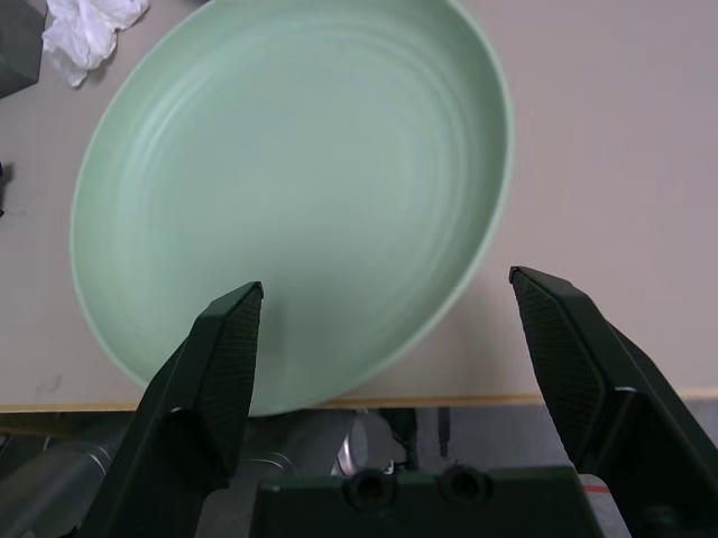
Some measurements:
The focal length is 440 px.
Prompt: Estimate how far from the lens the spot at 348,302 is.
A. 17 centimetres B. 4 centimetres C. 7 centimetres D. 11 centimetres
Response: A

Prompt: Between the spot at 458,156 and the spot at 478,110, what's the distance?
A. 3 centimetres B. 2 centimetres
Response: B

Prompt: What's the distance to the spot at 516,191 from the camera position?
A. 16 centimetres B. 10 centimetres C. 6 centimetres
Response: A

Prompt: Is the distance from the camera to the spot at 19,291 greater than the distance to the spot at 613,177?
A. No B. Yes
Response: B

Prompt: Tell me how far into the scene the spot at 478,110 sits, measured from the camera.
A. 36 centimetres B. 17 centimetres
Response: B

